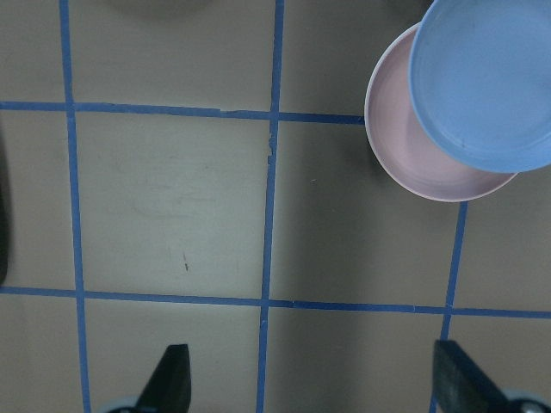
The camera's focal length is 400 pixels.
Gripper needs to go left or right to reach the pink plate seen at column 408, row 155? right
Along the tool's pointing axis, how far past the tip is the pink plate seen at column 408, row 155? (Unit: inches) approx. 12.7 in
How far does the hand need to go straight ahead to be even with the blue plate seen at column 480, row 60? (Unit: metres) approx. 0.272 m
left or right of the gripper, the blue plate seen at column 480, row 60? right
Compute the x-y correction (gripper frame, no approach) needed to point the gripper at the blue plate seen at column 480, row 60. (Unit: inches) 7.8 in to the right, then 7.2 in up
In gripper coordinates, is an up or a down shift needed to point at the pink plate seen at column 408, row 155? up
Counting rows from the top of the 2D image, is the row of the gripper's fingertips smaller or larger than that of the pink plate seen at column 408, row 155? larger
